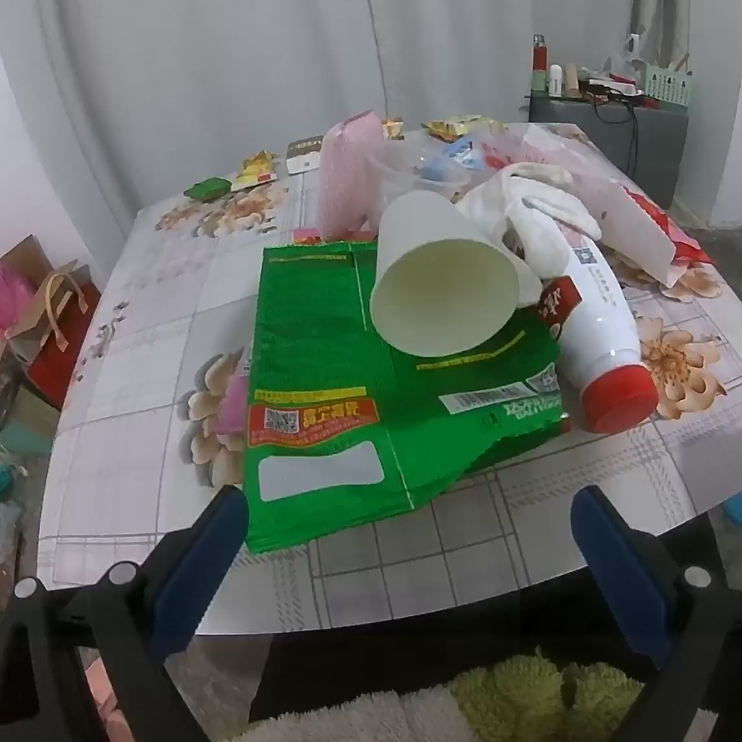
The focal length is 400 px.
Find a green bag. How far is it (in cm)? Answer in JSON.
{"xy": [359, 430], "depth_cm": 16.5}
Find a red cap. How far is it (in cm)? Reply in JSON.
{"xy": [619, 400], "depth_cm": 16.9}
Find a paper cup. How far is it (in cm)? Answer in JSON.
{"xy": [446, 289], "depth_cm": 18.6}
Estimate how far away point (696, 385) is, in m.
0.212
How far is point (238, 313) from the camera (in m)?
0.335
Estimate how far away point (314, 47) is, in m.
0.756
